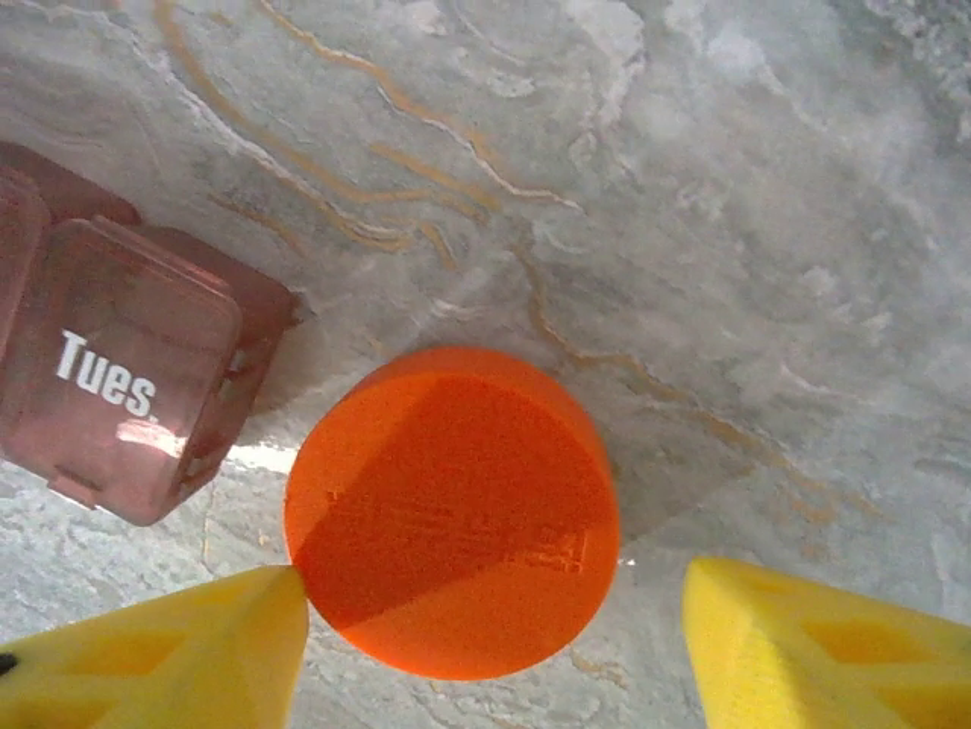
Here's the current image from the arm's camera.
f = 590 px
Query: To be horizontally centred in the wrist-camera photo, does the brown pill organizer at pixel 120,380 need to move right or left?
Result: right
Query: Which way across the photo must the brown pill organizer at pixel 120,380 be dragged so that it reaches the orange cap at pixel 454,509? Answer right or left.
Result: right
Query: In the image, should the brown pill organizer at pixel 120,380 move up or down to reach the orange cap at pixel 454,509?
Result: down
